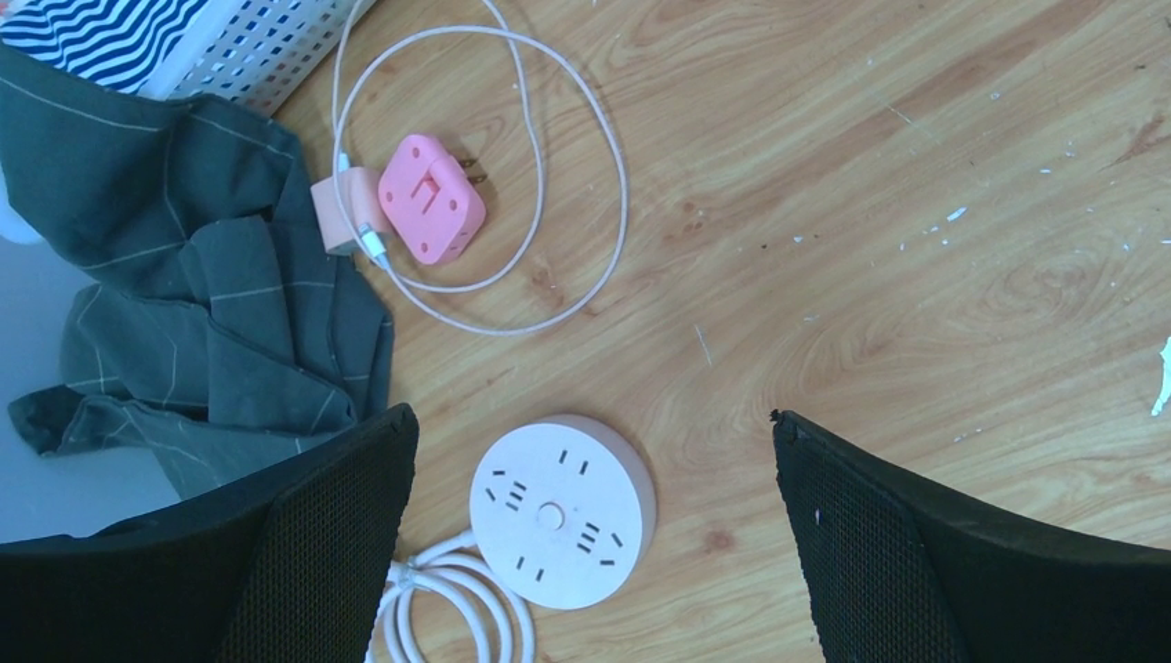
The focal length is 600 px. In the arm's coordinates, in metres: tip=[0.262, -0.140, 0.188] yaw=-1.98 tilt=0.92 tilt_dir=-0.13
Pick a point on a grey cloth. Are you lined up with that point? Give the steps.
Grey cloth: at (225, 348)
Going straight down, the gripper lands at: (714, 374)
Error right in the picture: about -0.251 m
Error up in the picture: about 0.009 m
Picture right, in the arm's axes = (cos(yaw), sin(yaw)) = (cos(-1.98), sin(-1.98)) = (-0.398, -0.917)
Picture up, in the arm's axes = (-sin(yaw), cos(yaw)) = (0.917, -0.398)
Move = error right * picture right + error up * picture up = -0.251 * (-0.398, -0.917) + 0.009 * (0.917, -0.398) = (0.108, 0.227) m
Goal = tip + move = (0.262, -0.140) + (0.108, 0.227) = (0.370, 0.087) m
Distance to move = sqrt(0.108^2 + 0.227^2) = 0.251 m
Lined up (within 0.02 m)? 0.251 >= 0.02, so no
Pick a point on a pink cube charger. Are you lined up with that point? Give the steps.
Pink cube charger: at (428, 199)
Going straight down, the gripper lands at: (714, 374)
Error right in the picture: about -0.158 m
Error up in the picture: about 0.096 m
Picture right, in the arm's axes = (cos(yaw), sin(yaw)) = (cos(-1.98), sin(-1.98)) = (-0.398, -0.917)
Picture up, in the arm's axes = (-sin(yaw), cos(yaw)) = (0.917, -0.398)
Move = error right * picture right + error up * picture up = -0.158 * (-0.398, -0.917) + 0.096 * (0.917, -0.398) = (0.151, 0.107) m
Goal = tip + move = (0.262, -0.140) + (0.151, 0.107) = (0.413, -0.033) m
Distance to move = sqrt(0.151^2 + 0.107^2) = 0.185 m
Lined up (within 0.02 m)? 0.185 >= 0.02, so no
